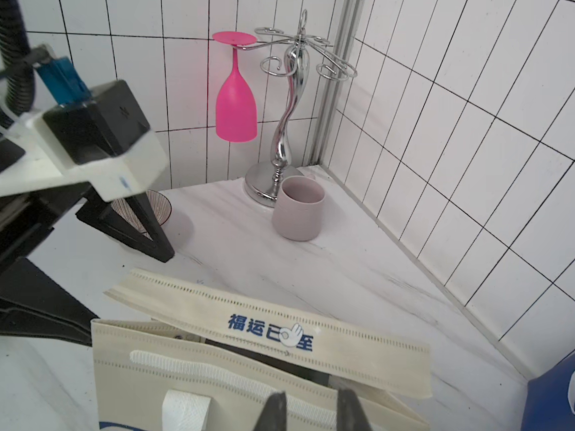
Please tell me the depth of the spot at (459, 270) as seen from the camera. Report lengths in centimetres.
about 63.6 centimetres
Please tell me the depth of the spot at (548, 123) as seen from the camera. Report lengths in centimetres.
about 46.8 centimetres
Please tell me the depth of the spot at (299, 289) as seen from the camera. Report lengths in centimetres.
about 58.7 centimetres
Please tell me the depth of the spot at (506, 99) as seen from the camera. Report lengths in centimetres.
about 51.2 centimetres
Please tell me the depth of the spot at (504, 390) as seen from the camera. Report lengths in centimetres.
about 49.8 centimetres
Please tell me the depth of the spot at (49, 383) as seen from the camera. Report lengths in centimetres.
about 42.4 centimetres
